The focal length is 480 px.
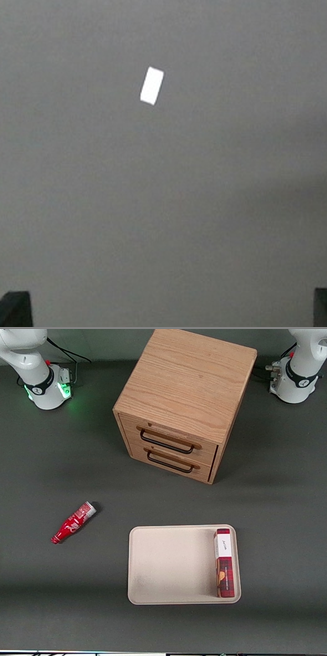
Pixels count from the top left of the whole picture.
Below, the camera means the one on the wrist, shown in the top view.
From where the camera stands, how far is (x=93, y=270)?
612 mm

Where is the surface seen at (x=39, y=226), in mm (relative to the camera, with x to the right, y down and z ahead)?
(-150, 76, 606)

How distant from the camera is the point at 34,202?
1.957 feet

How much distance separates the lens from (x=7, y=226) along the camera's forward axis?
61.2 centimetres

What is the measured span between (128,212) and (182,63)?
187 millimetres

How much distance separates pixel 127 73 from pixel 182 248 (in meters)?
0.216

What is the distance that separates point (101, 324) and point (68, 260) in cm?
9.5

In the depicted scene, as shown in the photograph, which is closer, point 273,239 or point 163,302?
point 273,239

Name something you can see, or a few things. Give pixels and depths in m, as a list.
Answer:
- small white scrap (153, 86): 0.532 m

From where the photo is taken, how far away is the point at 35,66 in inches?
21.49

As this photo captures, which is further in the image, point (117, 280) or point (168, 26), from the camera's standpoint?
point (117, 280)

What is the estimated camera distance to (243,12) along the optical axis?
492mm

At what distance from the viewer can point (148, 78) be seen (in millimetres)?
530

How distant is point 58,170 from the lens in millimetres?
579

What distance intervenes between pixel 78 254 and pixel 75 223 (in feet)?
0.135

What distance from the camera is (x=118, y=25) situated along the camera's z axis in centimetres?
51.7

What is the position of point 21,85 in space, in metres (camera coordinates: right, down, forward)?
(-0.159, -0.089, 0.555)

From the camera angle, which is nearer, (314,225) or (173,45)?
(173,45)
